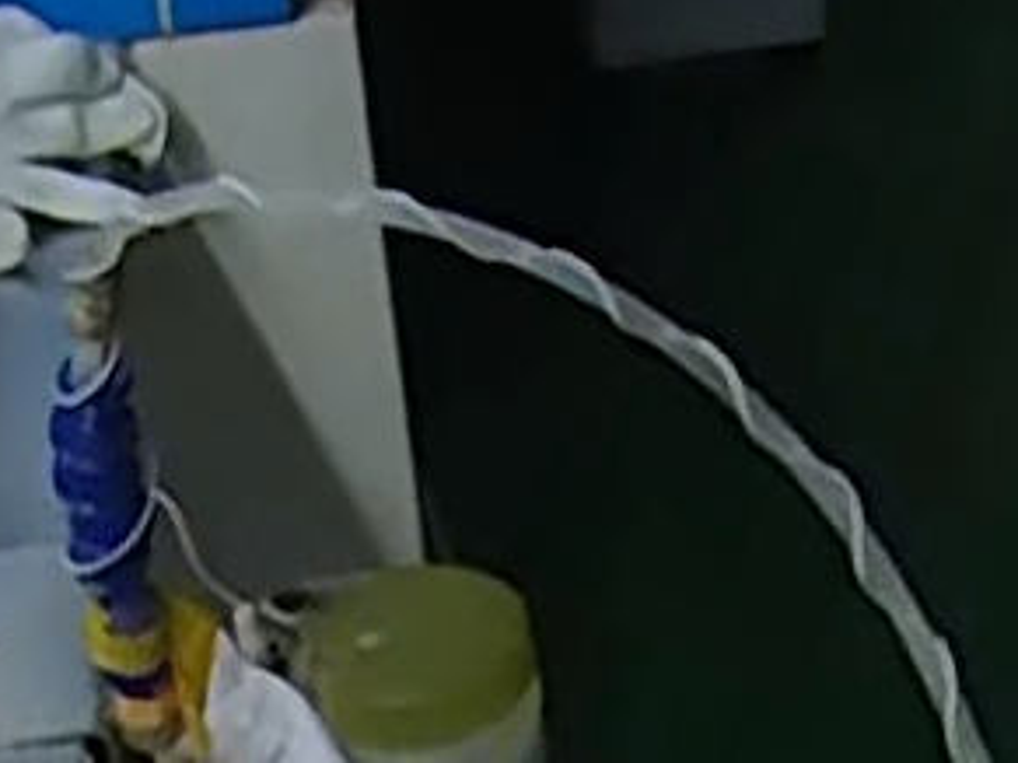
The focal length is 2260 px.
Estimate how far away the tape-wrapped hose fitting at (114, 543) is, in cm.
65.3
